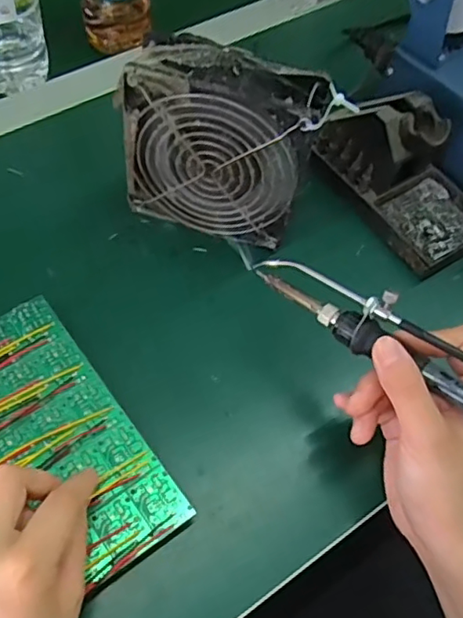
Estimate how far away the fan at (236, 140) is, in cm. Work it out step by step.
Edges: (143, 47), (358, 110)
Physical size ≈ 15.1 cm
Apparent size = √((358 − 143)² + (110 − 47)²) = 224 px
Focal length ≈ 570 px
Depth = focal length × physical size / apparent size = 570 × 15.1 / 224 = 38.4 cm
